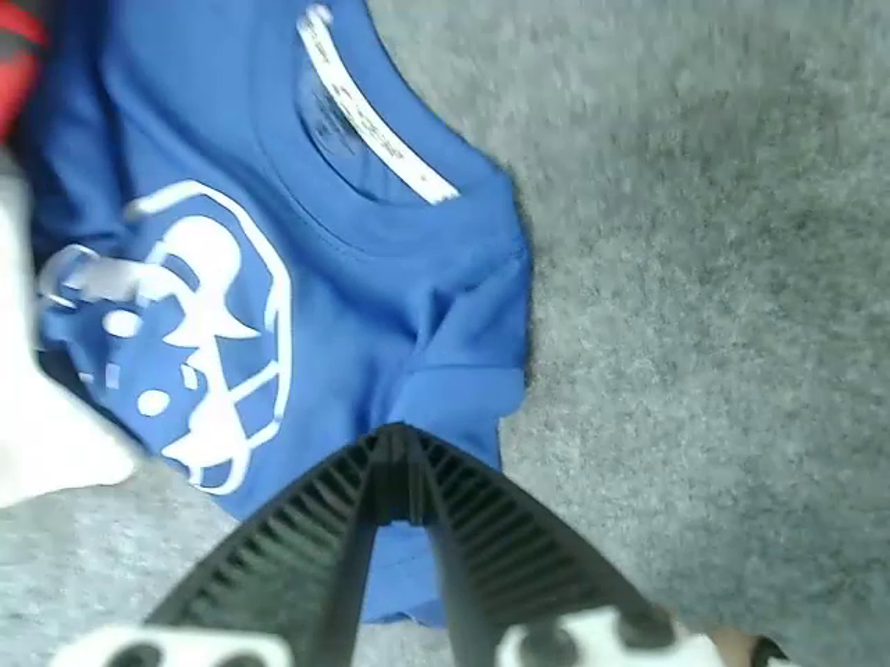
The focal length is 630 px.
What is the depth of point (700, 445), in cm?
24.1
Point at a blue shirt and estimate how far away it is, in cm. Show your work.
Position in the image: (363, 280)
Endpoints: (38, 259), (527, 259)
Apparent size = 527 - 38 = 489 px
True size: about 19.3 cm
Distance from the camera = focal length * true size / apparent size = 630 * 19.3 / 489 = 24.9 cm
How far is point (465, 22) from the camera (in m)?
0.24
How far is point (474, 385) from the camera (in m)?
0.23
